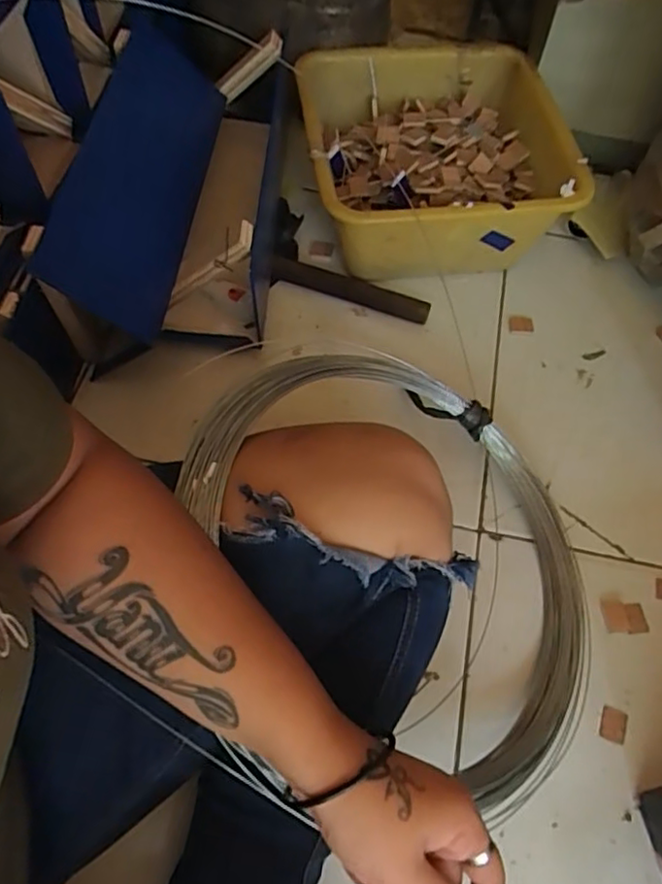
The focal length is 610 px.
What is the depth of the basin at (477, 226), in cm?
69.0
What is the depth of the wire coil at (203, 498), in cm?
45.4
